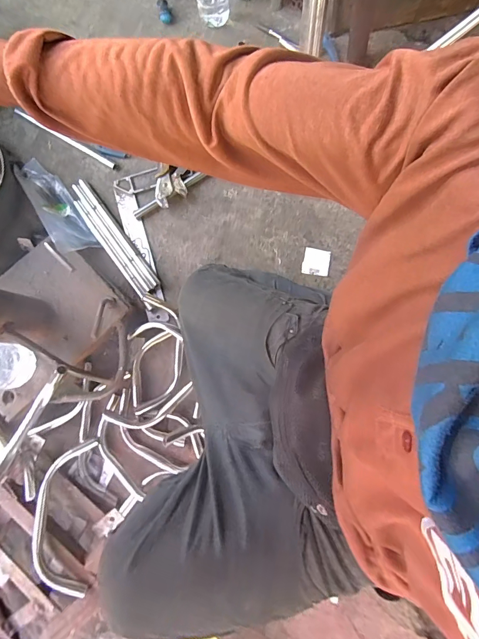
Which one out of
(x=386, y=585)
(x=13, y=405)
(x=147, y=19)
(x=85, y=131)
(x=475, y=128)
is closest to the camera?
(x=475, y=128)

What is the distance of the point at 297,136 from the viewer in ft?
0.80

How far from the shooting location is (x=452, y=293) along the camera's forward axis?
0.17 meters

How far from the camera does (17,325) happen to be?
622mm

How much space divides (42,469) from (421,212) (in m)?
0.80

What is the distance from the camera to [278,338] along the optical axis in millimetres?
586

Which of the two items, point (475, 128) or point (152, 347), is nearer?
point (475, 128)

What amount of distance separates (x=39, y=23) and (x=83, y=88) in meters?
0.93

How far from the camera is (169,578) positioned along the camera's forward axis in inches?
19.11

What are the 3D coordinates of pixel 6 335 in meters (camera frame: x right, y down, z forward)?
(-0.385, 0.013, 0.601)

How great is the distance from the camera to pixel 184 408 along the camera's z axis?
2.606 ft

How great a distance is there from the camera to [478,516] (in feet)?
0.53

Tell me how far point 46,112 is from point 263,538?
0.52 m

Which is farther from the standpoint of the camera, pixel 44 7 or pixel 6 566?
pixel 44 7

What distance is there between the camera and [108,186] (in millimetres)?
782

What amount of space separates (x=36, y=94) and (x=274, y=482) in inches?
20.16

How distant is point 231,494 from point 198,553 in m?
0.07

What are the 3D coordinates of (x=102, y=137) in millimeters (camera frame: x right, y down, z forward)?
(-138, -185, 324)

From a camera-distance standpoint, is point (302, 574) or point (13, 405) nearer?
point (302, 574)

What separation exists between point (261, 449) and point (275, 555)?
0.361 feet

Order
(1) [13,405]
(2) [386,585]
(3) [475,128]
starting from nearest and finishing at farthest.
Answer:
(3) [475,128], (2) [386,585], (1) [13,405]

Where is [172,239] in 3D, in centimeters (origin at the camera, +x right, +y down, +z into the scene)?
(-15.3, -19.4, 78.8)

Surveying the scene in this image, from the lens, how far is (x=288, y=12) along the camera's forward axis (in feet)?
2.65
